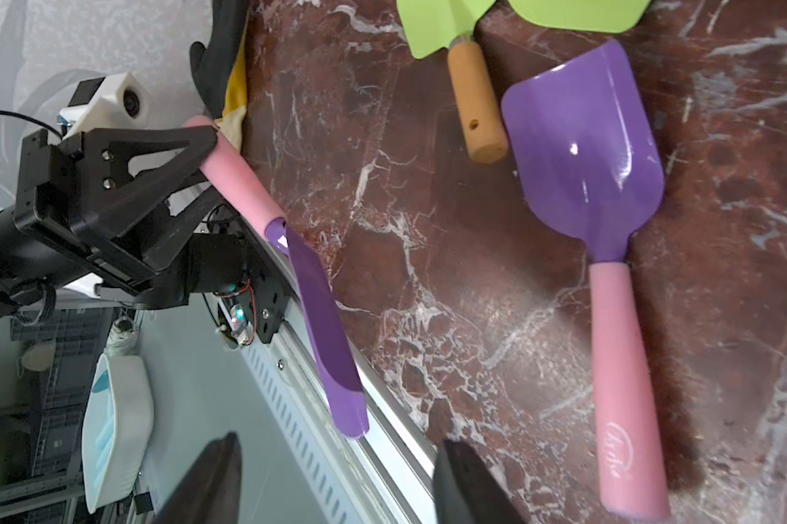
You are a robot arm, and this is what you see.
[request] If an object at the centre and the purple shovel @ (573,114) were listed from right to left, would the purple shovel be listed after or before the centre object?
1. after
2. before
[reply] 2
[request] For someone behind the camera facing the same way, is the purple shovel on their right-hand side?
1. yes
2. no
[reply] 1
